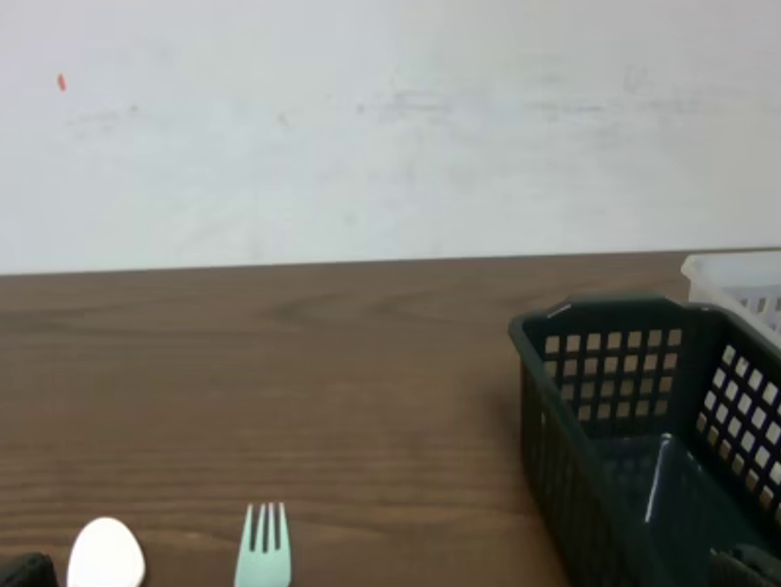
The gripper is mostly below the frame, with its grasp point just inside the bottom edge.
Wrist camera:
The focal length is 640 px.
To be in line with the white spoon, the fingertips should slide 14 cm left.
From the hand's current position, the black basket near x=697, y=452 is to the right.
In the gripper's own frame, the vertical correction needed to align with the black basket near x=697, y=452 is 14 cm down.
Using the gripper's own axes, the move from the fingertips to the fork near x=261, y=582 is 6 cm left, 15 cm down and 14 cm forward.
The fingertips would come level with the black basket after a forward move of 23 cm.
